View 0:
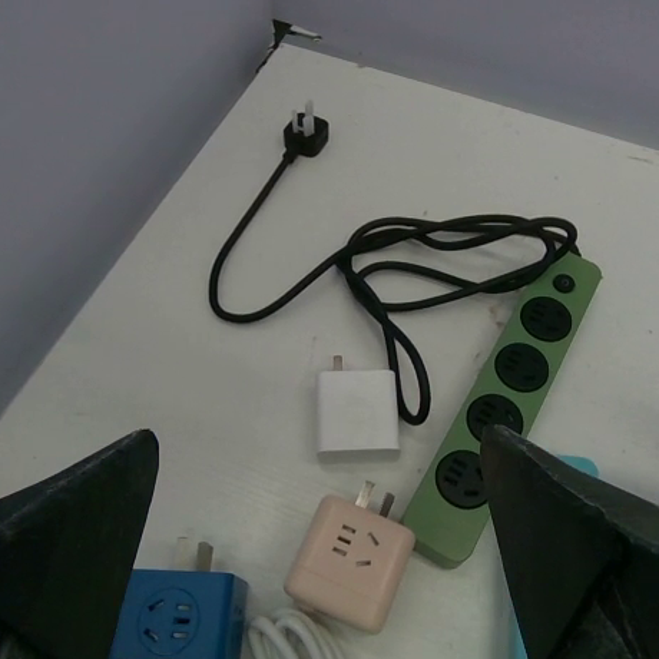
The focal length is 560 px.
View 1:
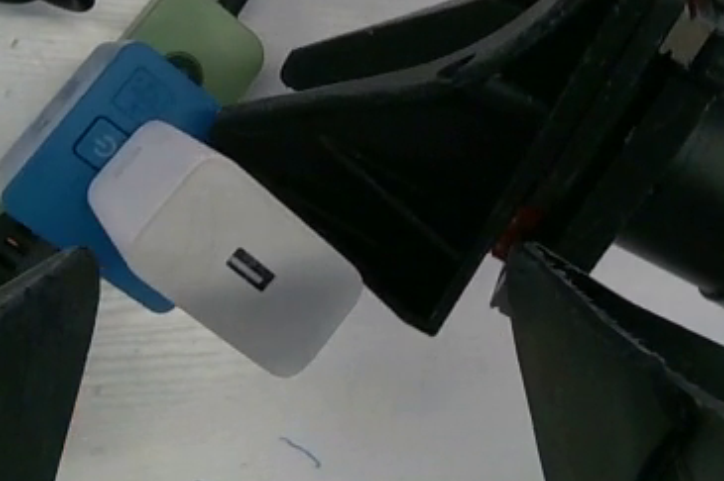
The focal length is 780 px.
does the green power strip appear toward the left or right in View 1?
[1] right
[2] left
[2]
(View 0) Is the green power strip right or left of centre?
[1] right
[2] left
[1]
